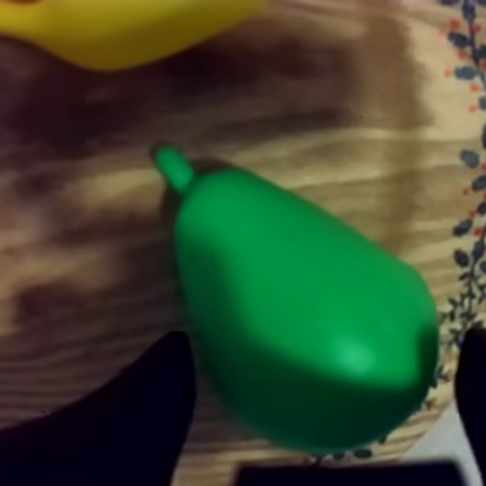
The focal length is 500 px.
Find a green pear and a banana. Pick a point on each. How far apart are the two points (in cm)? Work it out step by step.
Green pear: at (306, 323), depth: about 11.1 cm
Banana: at (113, 26), depth: about 10.8 cm
Gap in the image plane: about 8.6 cm
Depth gap = 11.1 - 10.8 = 0.3 cm
Straight-line distance = sqrt(gap in the image plane^2 + depth gap^2) = sqrt(8.6^2 + 0.3^2) = 8.6 cm
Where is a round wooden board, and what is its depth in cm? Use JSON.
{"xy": [34, 259], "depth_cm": 14.5}
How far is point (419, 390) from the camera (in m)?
0.119
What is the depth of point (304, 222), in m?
0.121
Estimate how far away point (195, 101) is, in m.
0.147
